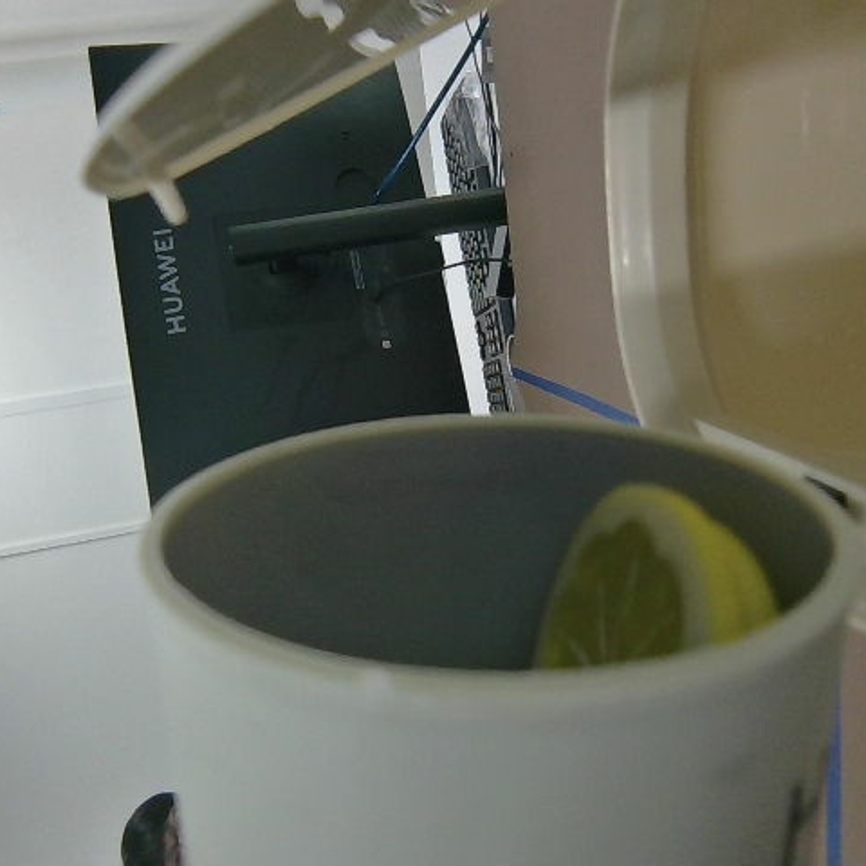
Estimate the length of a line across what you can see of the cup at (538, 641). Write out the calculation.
Actual size ≈ 7.3 cm
Opposite edges: (161, 641), (841, 641)
Size in the image = 841 - 161 = 680 px
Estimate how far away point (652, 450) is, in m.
0.132
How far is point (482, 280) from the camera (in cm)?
111.1
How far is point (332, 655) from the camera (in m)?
0.136
